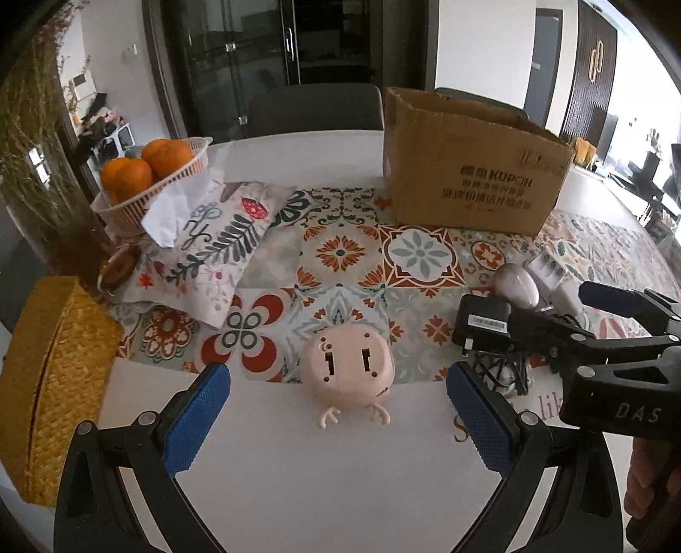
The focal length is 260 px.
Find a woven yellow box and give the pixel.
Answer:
[45, 375]

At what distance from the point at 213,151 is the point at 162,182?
30.8 cm

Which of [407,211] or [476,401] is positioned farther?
[407,211]

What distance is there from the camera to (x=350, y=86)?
560 mm

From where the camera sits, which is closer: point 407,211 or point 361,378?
point 361,378

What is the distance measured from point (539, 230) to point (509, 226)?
0.195 ft

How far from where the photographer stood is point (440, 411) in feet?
0.598

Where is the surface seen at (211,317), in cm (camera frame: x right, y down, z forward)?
(-11.0, 3.4, 20.5)

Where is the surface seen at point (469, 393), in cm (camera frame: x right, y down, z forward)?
(5.0, 4.5, 8.6)

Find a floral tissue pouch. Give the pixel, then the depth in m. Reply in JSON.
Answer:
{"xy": [204, 251], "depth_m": 0.226}

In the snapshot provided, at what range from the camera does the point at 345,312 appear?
0.247m

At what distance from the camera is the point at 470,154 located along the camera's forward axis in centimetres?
24.6

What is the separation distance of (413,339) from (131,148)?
6.251 feet

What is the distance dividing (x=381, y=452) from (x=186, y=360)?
0.640 ft

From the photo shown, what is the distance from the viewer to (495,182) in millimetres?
266

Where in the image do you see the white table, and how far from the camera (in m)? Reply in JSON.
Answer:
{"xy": [319, 469], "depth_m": 0.158}

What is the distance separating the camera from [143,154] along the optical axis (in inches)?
13.05

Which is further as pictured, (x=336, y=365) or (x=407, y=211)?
(x=407, y=211)

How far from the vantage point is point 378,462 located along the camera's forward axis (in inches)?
6.30

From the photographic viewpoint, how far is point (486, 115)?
1.031 ft
